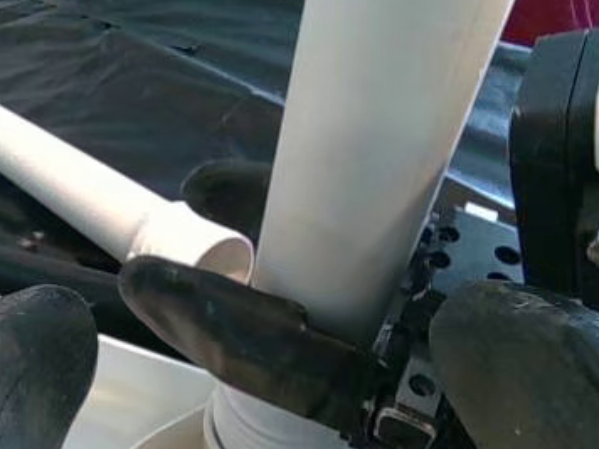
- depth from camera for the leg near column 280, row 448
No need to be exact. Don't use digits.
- eight inches
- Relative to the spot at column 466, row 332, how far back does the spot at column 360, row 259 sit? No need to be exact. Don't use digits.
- two inches
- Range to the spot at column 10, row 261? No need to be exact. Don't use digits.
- twelve inches
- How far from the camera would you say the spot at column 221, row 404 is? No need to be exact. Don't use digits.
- eight inches
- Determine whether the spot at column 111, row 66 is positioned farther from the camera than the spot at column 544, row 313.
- yep
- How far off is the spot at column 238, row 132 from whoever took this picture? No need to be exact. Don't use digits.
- eighteen inches
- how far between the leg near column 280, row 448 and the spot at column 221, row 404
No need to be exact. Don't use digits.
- one inch
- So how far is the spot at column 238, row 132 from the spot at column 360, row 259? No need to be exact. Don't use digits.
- thirteen inches
